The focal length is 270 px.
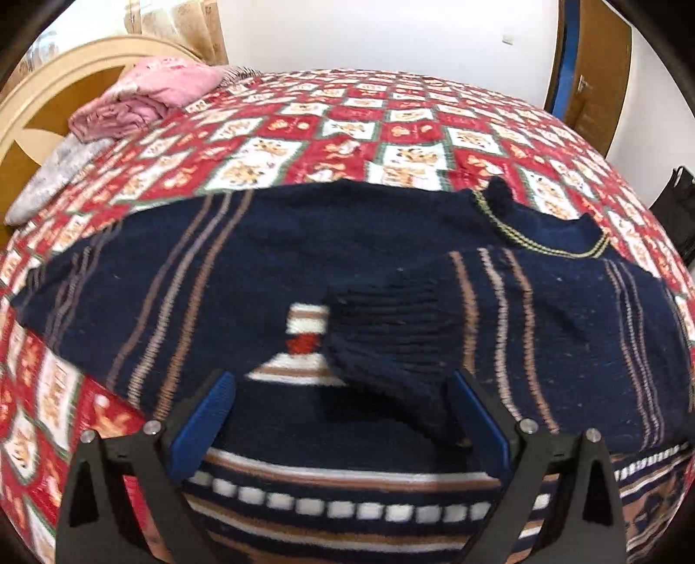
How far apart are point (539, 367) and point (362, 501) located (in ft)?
0.35

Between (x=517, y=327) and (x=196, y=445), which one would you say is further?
(x=517, y=327)

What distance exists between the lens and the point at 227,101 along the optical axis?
1.789 feet

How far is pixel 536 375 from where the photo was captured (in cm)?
10.3

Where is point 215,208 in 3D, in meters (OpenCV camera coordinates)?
(-0.104, -0.073, 0.198)

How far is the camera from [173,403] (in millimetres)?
101

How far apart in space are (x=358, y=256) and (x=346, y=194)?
61 mm

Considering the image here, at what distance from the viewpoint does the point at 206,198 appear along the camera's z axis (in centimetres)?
20.8

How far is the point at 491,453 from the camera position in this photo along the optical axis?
0.212ft

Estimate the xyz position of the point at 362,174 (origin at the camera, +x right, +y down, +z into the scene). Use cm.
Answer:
(2.3, -12.2, 24.8)

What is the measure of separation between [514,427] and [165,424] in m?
0.11

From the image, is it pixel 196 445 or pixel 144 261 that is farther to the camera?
pixel 144 261

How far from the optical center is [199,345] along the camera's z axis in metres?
0.12

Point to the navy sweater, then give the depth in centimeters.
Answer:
(269, 269), 15.7 centimeters

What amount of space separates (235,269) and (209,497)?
0.13m

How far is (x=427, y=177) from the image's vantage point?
0.788ft

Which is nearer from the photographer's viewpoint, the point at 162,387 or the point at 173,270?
the point at 162,387

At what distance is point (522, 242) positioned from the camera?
160 millimetres
